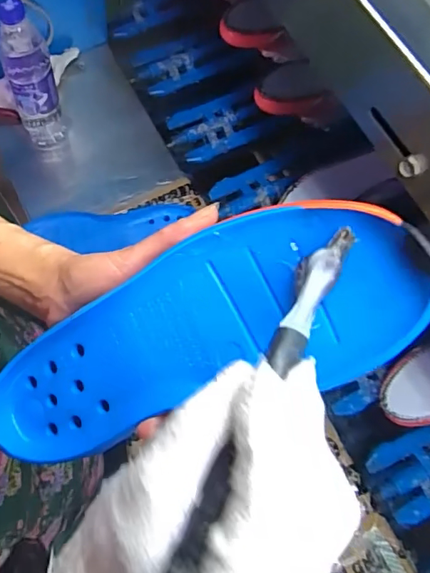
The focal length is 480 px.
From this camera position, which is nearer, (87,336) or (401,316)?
(401,316)

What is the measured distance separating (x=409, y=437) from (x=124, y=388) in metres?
0.527

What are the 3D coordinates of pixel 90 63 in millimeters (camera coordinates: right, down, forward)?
(-205, -369, 744)

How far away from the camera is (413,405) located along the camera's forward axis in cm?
67.5

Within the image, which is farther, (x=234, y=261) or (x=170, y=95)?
(x=170, y=95)

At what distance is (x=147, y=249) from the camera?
0.276 metres

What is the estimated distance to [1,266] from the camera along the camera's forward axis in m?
0.307

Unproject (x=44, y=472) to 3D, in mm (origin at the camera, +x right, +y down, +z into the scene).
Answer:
(-182, 194, 492)

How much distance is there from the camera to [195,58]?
799mm

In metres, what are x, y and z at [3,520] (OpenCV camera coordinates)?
(-0.190, 0.207, 0.411)

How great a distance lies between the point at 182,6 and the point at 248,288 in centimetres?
75.0

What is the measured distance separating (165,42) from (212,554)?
31.98 inches

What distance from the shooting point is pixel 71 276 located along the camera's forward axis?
29.1cm

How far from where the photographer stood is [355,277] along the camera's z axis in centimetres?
24.6

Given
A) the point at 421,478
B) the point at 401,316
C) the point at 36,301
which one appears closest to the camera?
the point at 401,316

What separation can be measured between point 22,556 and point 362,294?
0.261m

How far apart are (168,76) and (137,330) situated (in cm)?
63.7

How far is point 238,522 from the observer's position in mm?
181

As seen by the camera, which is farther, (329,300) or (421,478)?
(421,478)

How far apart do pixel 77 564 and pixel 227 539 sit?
8.6 centimetres

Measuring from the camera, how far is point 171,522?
19.6 centimetres

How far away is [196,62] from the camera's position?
31.46 inches

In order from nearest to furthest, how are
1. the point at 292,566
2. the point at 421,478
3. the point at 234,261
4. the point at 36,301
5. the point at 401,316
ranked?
the point at 292,566 < the point at 401,316 < the point at 234,261 < the point at 36,301 < the point at 421,478
